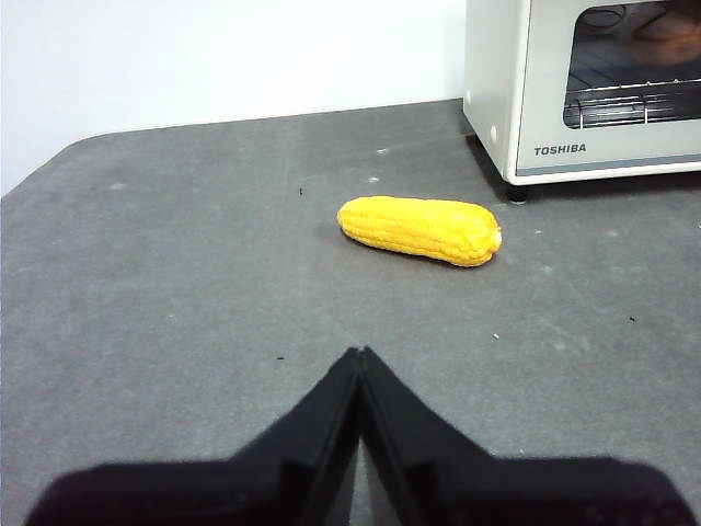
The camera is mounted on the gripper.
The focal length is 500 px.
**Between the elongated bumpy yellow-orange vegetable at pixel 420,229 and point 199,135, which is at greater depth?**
Probably point 199,135.

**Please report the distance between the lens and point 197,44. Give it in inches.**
Roughly 26.3in.

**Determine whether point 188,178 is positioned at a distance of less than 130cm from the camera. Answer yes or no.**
Yes.

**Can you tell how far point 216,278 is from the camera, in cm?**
Approximately 38.3cm.

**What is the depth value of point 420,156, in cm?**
I'd say 55.6cm.

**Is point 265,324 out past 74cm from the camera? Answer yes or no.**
No.

